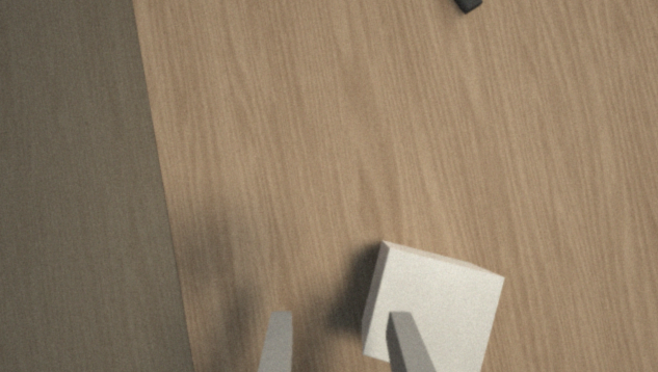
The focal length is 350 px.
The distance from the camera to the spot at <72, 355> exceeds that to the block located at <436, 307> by 92 cm.
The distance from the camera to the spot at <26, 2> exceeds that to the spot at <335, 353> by 98 cm.
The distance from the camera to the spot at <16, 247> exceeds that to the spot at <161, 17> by 88 cm.
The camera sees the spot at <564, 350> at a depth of 21 cm.
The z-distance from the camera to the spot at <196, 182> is 23 cm.
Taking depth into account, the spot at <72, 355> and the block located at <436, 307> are 139 cm apart.
